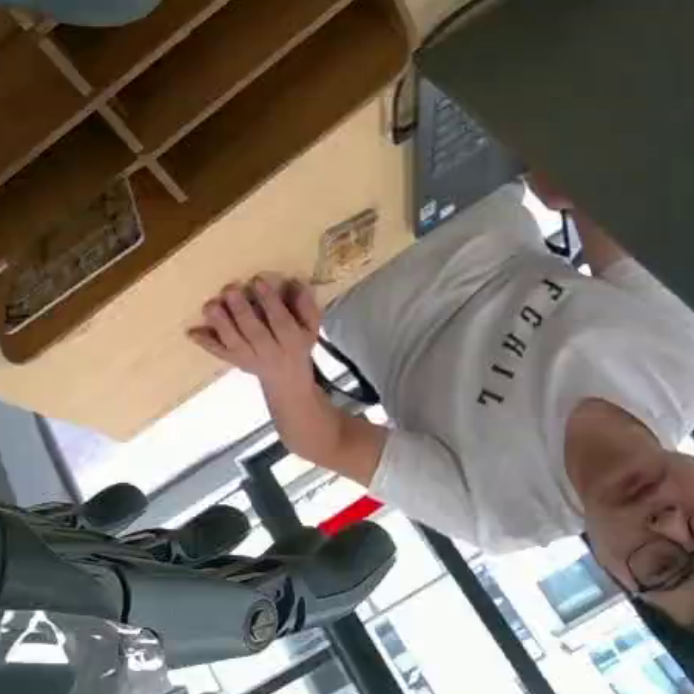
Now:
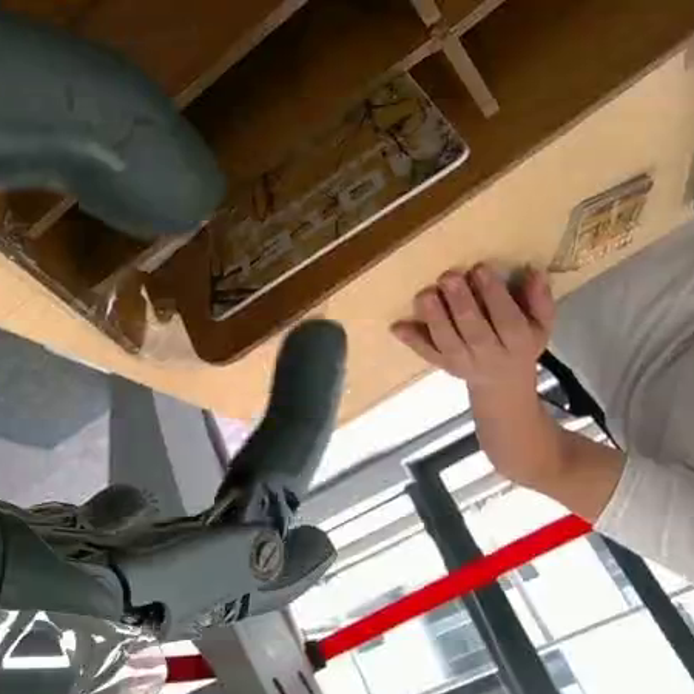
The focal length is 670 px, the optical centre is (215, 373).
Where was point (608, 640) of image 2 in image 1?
[423, 606]
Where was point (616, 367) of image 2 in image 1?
[385, 359]
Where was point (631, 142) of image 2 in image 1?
[354, 187]
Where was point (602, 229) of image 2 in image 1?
[346, 251]
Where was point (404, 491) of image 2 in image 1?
[240, 486]
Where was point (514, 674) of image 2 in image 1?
[344, 646]
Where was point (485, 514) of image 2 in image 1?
[314, 503]
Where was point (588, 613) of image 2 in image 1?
[405, 585]
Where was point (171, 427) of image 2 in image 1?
[2, 433]
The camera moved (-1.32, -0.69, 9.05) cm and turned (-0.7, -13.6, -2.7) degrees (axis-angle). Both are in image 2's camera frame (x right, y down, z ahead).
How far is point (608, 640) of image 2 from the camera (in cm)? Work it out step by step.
Same point in image 1: (423, 606)
Lens distortion: small
Corrected for the turn = (423, 606) rotated by (0.7, 13.6, 2.7) degrees = (601, 636)
Shift in x = 601 - 608 = -7 px, too small to triangulate
Depth by eye: about 304.9 cm
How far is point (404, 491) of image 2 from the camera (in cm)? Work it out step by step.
Same point in image 1: (240, 486)
Lens distortion: small
Corrected for the turn = (240, 486) rotated by (0.7, 13.6, 2.7) degrees = (398, 487)
Shift in x = 398 - 404 = -6 px, too small to triangulate
Depth by eye: about 347.8 cm
